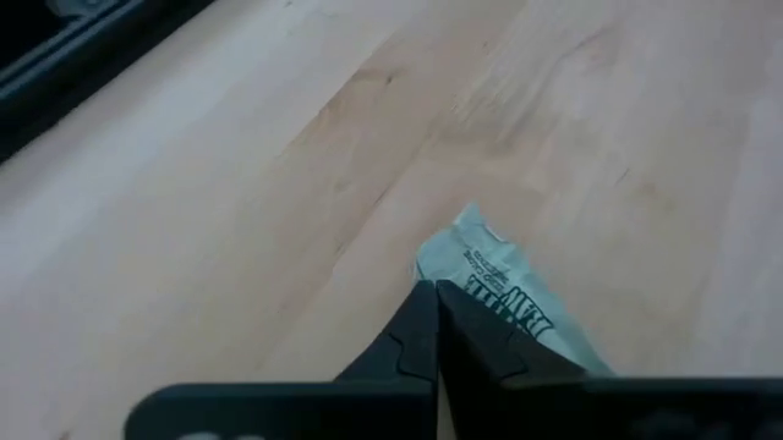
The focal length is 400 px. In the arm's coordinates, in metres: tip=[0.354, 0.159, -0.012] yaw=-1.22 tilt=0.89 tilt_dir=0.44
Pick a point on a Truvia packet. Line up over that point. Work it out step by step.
Truvia packet: at (489, 281)
Spot straight below the gripper: (431, 293)
Offset right in the picture ≈ 0.015 m
Offset up in the picture ≈ 0.001 m
Picture right, in the arm's axes = (cos(yaw), sin(yaw)) = (cos(-1.22), sin(-1.22)) = (0.344, -0.939)
Picture up, in the arm's axes = (-sin(yaw), cos(yaw)) = (0.939, 0.344)
Move = offset right × picture right + offset up × picture up = 0.015 × (0.344, -0.939) + 0.001 × (0.939, 0.344) = (0.006, -0.014) m
New position = tip + move = (0.354, 0.159) + (0.006, -0.014) = (0.360, 0.145) m
Length of the move = √(0.006² + (-0.014)²) = 0.015 m
Lined up before the move (within 0.02 m)? 0.015 < 0.02, so yes
